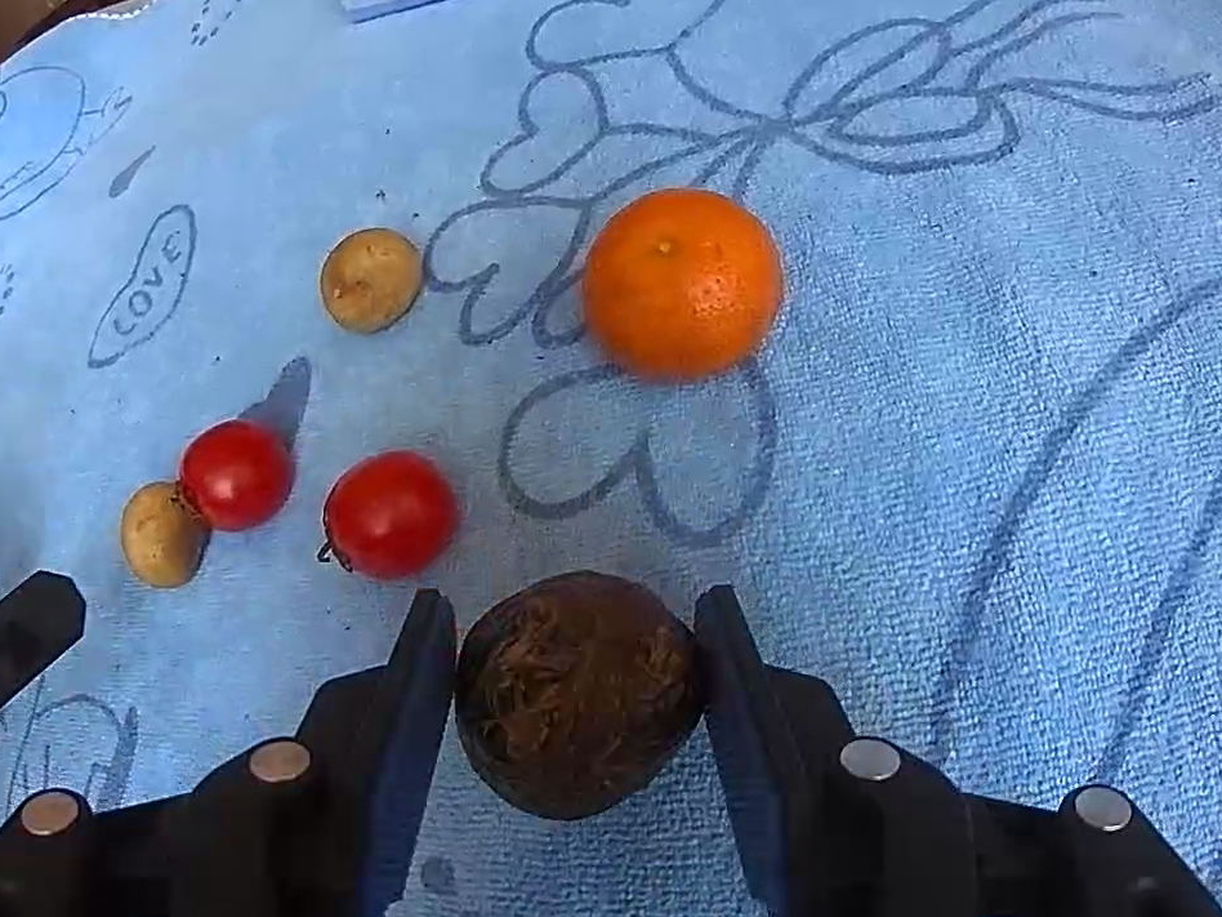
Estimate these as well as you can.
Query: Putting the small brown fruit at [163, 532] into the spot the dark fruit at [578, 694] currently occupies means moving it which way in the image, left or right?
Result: right
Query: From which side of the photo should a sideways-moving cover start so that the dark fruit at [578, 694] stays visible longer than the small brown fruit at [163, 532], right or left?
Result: left
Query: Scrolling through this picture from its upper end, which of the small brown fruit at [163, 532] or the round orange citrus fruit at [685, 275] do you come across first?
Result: the round orange citrus fruit
